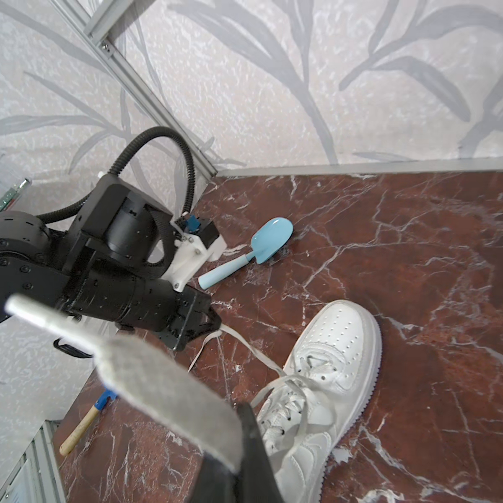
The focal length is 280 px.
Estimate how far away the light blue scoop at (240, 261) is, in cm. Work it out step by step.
Physical size ≈ 18.5 cm
Endpoints: (211, 285), (290, 222)
Size in pixels = sqrt((290 - 211)^2 + (285 - 222)^2) = 101 px
Distance = focal length * physical size / size in pixels = 280 * 18.5 / 101 = 51.3 cm
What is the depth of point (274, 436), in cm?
25.8
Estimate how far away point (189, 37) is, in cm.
49.6
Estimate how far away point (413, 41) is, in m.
0.334
